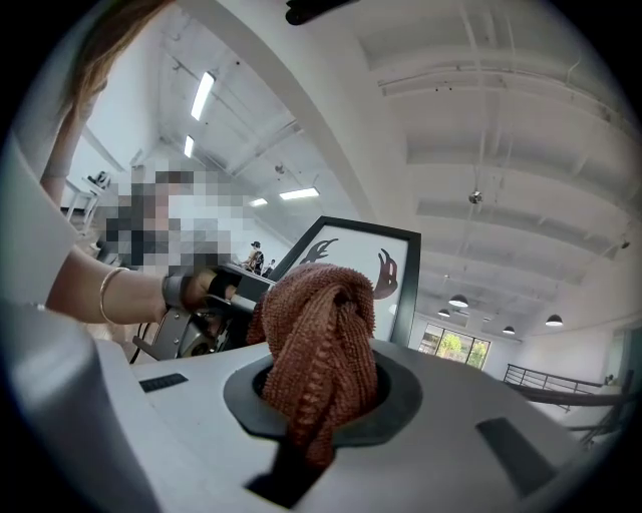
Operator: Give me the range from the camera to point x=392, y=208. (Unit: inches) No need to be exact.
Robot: Depth: 83 inches.
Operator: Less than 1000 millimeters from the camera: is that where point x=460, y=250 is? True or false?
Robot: false
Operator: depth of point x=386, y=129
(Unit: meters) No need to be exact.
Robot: Point x=386, y=129 sits about 1.53 meters away.
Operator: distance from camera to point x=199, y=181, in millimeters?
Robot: Depth: 4557 millimeters.
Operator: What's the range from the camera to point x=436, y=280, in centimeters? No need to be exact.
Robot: About 540 centimeters from the camera.
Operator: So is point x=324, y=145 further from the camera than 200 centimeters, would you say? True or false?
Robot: false
